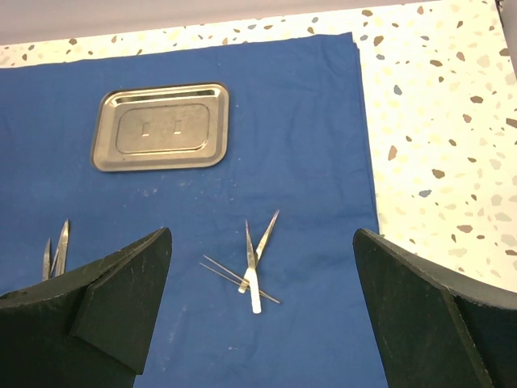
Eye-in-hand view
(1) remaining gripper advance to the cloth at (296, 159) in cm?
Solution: 29.3 centimetres
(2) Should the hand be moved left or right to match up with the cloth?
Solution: right
